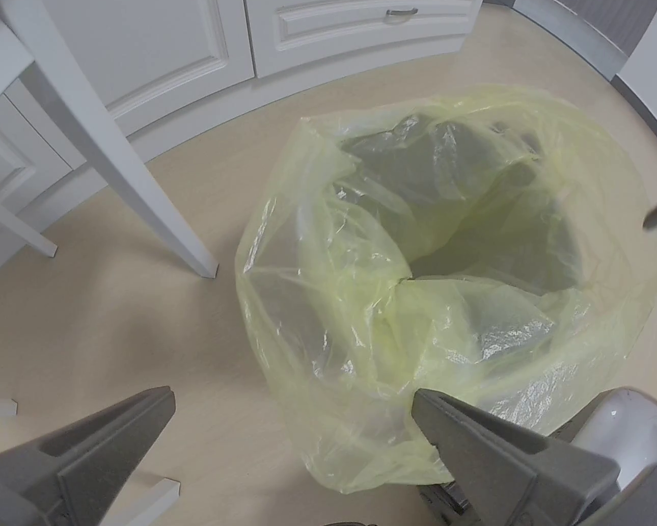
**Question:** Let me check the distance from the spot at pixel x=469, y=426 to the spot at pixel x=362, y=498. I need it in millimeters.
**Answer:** 357 millimeters.

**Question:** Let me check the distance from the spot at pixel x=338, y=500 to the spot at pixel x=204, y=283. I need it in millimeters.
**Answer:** 372 millimeters.

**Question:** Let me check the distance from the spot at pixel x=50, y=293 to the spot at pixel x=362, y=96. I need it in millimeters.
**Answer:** 804 millimeters.

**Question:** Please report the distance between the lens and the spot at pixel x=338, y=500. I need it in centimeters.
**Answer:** 28.5 centimeters.

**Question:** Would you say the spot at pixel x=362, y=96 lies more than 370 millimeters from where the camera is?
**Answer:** Yep.

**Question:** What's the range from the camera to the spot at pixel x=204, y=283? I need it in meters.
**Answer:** 0.378 meters.

